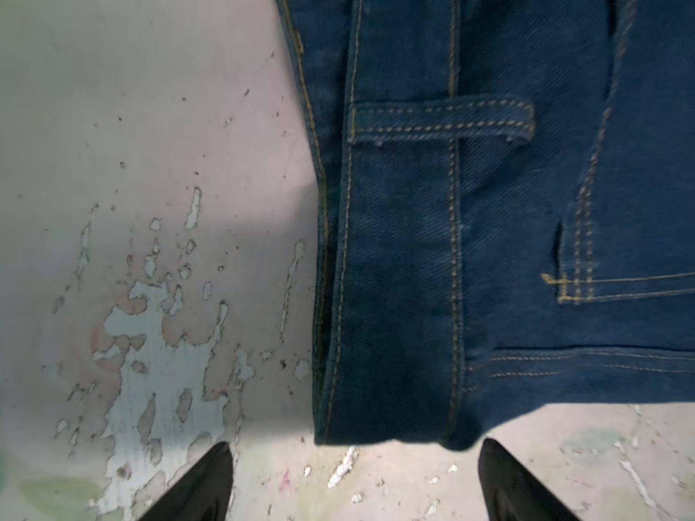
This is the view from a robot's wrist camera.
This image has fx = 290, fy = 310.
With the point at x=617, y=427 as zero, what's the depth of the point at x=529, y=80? -4 cm
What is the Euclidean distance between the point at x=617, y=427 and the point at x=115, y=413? 24 cm
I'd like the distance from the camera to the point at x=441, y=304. 11 cm
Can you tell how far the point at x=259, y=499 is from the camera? 12 cm
